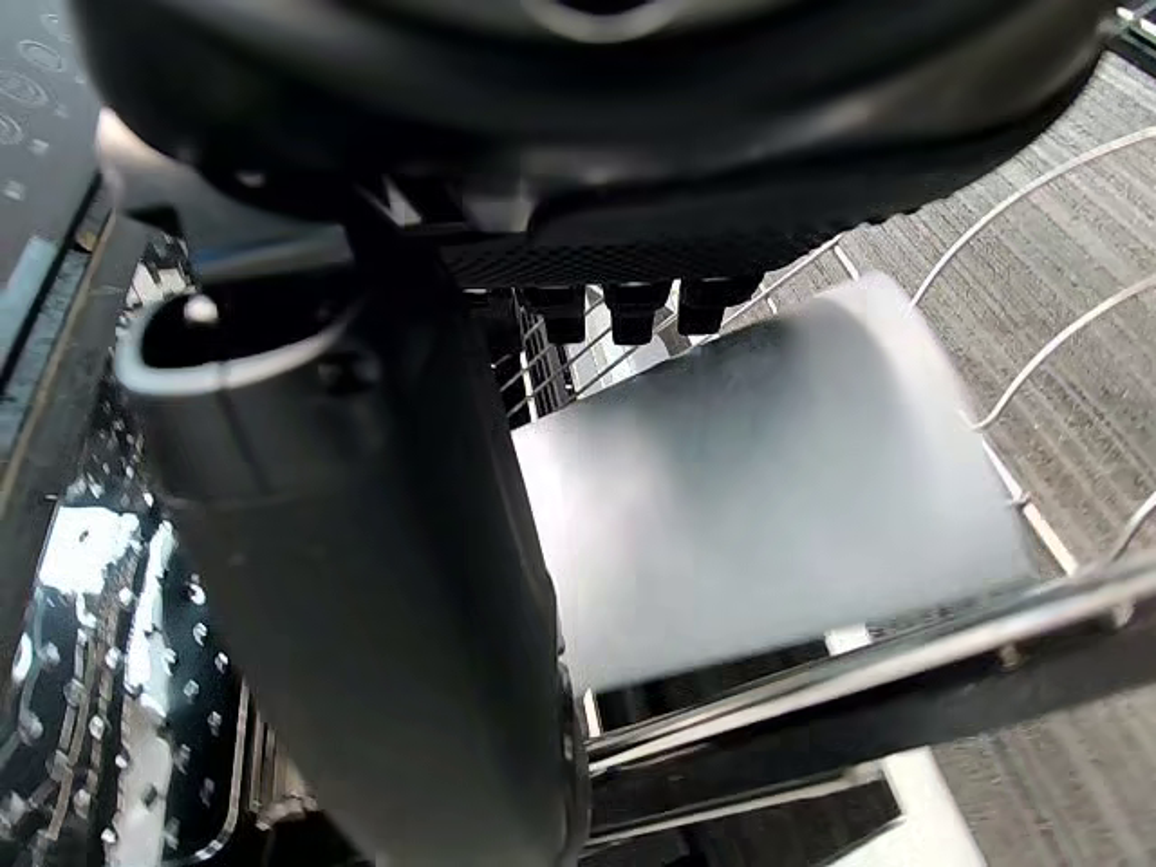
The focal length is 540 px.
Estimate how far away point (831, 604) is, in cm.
11.0
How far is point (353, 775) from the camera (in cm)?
6.6
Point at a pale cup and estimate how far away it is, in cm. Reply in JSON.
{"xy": [775, 488], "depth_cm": 11.4}
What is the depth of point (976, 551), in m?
0.106
